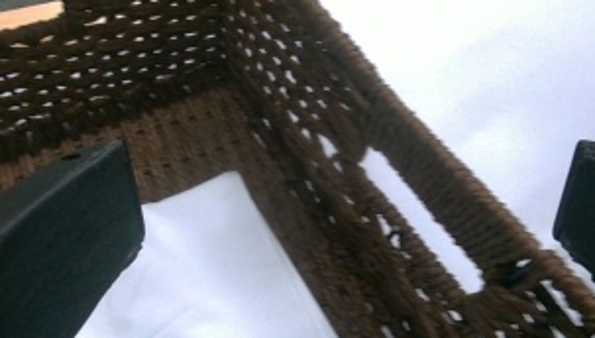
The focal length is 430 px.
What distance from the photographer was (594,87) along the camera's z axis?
377 mm

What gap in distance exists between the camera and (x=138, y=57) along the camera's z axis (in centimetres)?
27.4

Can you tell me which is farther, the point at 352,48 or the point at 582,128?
the point at 582,128

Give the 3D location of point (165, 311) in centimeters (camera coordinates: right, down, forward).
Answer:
(-6.3, 6.8, 20.2)

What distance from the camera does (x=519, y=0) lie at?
445 millimetres

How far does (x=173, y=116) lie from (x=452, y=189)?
7.71 inches

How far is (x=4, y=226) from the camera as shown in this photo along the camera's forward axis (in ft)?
0.192

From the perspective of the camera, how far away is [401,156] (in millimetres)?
172

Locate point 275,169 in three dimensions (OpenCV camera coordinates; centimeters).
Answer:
(-1.4, 0.1, 27.4)

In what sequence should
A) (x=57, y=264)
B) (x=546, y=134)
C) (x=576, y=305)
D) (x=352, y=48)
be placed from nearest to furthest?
(x=57, y=264), (x=576, y=305), (x=352, y=48), (x=546, y=134)

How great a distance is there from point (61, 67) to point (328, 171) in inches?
6.43

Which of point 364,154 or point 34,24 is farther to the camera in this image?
point 34,24

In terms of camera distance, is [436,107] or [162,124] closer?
[162,124]

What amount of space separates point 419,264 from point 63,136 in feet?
0.726

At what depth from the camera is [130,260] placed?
0.287ft

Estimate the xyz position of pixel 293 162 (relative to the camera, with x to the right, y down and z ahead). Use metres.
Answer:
(-0.002, -0.004, 0.263)

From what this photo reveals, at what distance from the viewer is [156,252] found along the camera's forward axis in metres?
0.217

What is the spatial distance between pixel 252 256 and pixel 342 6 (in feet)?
0.885

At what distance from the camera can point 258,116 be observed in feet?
0.935

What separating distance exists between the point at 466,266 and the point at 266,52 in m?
0.175

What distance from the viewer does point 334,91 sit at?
0.198m

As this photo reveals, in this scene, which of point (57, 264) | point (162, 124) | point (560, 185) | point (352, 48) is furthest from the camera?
point (560, 185)

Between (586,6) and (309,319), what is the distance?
0.468 meters
